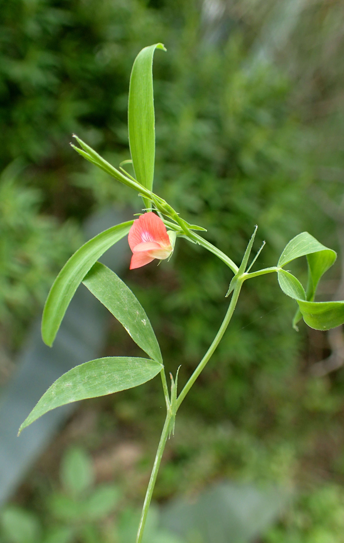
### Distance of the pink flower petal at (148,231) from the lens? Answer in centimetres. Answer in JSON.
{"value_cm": 12.3}

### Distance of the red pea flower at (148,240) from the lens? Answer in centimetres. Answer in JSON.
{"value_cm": 12.4}

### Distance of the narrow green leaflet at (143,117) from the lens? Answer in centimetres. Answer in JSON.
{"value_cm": 13.6}

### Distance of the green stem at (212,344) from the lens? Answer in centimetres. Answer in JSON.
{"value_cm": 11.2}

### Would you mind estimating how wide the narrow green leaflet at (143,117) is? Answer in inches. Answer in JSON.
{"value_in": 0.3}

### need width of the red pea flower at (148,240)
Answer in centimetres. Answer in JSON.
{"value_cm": 1.2}

